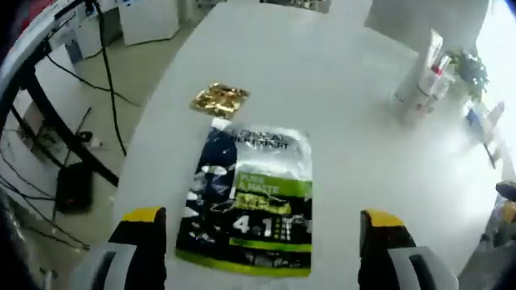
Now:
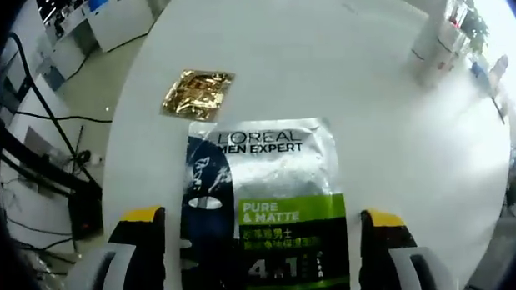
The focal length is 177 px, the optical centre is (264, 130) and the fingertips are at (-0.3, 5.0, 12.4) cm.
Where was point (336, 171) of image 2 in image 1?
[309, 168]
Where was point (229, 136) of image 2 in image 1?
[239, 131]
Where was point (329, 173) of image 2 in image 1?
[304, 168]
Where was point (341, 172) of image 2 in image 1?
[313, 170]
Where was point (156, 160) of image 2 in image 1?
[181, 137]
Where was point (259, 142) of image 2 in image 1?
[259, 138]
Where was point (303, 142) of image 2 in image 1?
[289, 144]
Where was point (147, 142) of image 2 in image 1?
[175, 124]
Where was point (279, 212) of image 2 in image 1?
[264, 185]
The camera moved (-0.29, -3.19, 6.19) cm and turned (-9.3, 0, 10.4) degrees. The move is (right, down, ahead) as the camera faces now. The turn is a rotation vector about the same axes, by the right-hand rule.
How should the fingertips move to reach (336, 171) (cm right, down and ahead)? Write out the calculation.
Same point in image 1: (309, 168)
Lens distortion: small
Without the rotation = (309, 168) rotated by (9.3, 0, -10.4) degrees = (312, 130)
Disparity in y = 130 - 171 = -41 px
Pixels from centre = 130 - 130 = 0 px
Depth = (focal length · move down - pixels from centre · move ahead) / disparity = (177 · (-3.19) - 0 · 6.19) / (-41) = (-564.63 - 0) / (-41) = -564.63 / (-41) = 13.8 cm
Right of the camera ≈ 6.1 cm
Down from the camera ≈ 3.4 cm
Offset = (right, down, depth) - fingertips = (6.1, 3.4, 13.8) - (-0.3, 5.0, 12.4) = (6.4, -1.6, 1.4) cm
Between the fingers? no
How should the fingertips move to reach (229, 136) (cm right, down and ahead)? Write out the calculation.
Same point in image 1: (239, 131)
Lens distortion: small
Without the rotation = (239, 131) rotated by (9.3, 0, -10.4) degrees = (237, 107)
Disparity in y = 107 - 136 = -29 px
Pixels from centre = 107 - 130 = -23 px
Depth = (focal length · move down - pixels from centre · move ahead) / disparity = (177 · (-3.19) - (-23) · 6.19) / (-29) = (-564.63 - (-142.37)) / (-29) = -422.26 / (-29) = 14.6 cm
Right of the camera = (x - centre x) · depth / focal length = (229 - 264) · 14.6 / 177 = -2.9 cm
Down from the camera = (y - centre y) · depth / focal length = (136 - 130) · 14.6 / 177 = 0.5 cm
Offset = (right, down, depth) - fingertips = (-2.9, 0.5, 14.6) - (-0.3, 5.0, 12.4) = (-2.6, -4.5, 2.2) cm
Between the fingers? no
